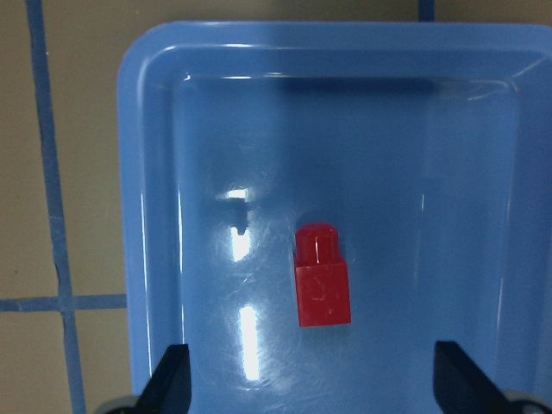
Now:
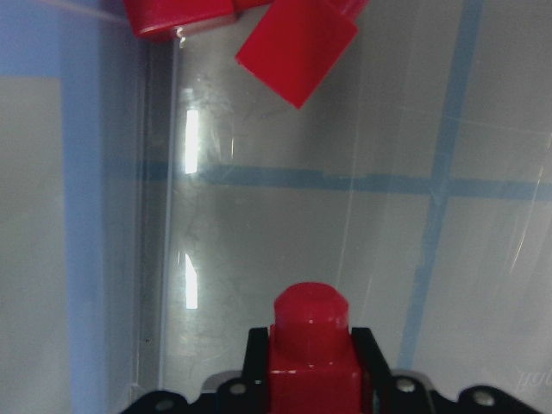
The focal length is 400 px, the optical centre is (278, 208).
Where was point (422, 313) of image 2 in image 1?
out of view
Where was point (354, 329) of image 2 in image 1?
on the gripper
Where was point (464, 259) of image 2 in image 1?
out of view
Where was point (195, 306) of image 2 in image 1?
out of view
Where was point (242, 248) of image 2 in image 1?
out of view
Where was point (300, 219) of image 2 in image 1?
out of view
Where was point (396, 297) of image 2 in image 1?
out of view
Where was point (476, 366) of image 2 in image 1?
out of view
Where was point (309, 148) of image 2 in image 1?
out of view
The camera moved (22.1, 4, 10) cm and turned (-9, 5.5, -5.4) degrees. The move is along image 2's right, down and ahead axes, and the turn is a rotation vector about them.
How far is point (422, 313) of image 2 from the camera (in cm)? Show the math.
Same point in image 1: out of view, so can't triangulate
Depth by eye ≈ 23.5 cm
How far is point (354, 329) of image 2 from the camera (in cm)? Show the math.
Same point in image 1: it moves with the camera, so can't triangulate
Depth by eye ≈ 15.6 cm
